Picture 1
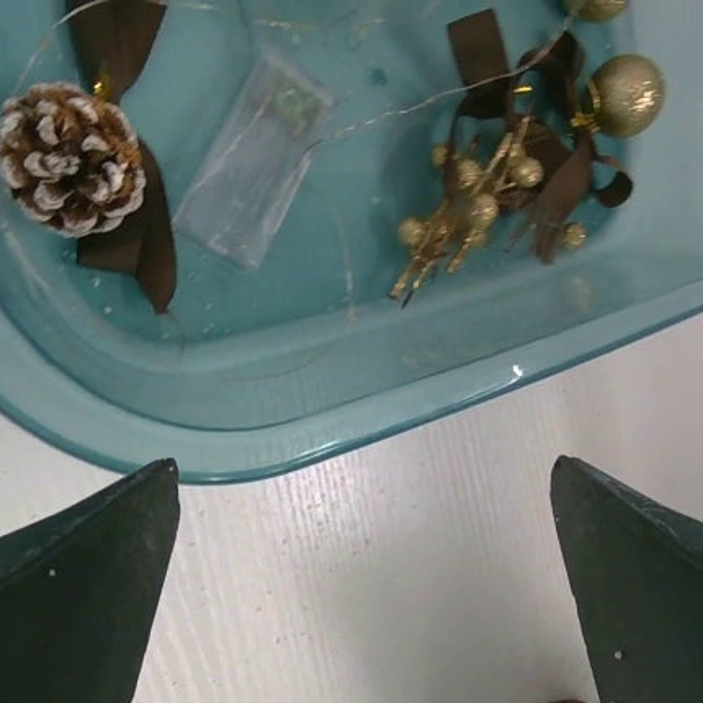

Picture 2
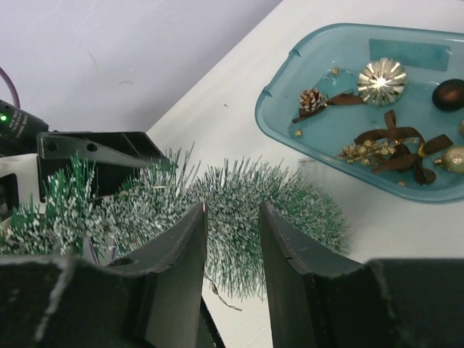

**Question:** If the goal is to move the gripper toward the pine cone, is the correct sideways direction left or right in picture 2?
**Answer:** Right.

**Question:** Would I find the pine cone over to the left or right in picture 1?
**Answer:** Left.

